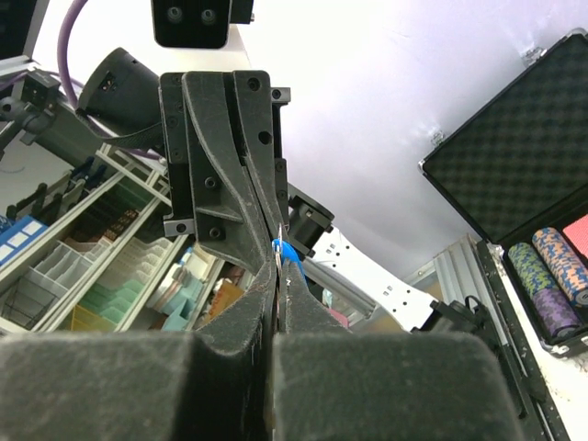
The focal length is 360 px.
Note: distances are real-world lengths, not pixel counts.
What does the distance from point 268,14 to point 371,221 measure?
45.7 centimetres

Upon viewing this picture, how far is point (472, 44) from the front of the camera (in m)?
0.578

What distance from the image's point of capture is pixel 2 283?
1688 millimetres

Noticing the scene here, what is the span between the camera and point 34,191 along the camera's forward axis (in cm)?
234.7

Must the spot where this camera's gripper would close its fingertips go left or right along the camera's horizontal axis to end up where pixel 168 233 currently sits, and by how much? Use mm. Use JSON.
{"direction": "left", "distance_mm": 72}

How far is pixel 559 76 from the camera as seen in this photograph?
1.767ft

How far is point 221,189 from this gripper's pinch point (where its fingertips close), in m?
0.082

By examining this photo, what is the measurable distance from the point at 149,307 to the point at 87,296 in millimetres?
379

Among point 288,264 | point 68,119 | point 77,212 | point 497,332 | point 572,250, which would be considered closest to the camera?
point 288,264

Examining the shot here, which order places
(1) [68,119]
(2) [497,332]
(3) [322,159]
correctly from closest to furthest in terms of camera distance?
(2) [497,332] → (3) [322,159] → (1) [68,119]

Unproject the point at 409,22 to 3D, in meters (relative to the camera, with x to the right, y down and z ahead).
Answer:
(0.181, -0.321, 0.574)

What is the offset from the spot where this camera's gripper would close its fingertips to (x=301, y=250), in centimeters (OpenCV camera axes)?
(1.4, 2.2, 39.4)

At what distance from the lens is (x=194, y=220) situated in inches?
8.69

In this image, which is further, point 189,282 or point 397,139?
point 189,282

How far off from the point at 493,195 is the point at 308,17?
438mm

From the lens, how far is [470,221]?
2.128 feet

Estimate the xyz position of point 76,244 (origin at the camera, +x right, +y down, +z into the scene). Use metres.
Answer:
(-1.319, 0.135, 2.146)

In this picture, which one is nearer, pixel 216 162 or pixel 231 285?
pixel 216 162

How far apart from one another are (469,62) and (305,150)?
1.068 ft

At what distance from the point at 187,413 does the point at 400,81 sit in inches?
26.55

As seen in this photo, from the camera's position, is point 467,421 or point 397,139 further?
point 397,139

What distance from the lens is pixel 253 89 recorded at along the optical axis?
7.92 inches

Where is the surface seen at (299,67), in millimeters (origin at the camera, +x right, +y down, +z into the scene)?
(6, -275, 639)

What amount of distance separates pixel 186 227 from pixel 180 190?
23 mm

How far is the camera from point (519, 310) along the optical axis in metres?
0.577

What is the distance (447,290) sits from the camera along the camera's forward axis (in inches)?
28.83

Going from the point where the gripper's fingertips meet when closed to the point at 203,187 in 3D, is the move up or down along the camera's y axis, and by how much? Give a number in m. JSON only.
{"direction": "up", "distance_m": 0.040}
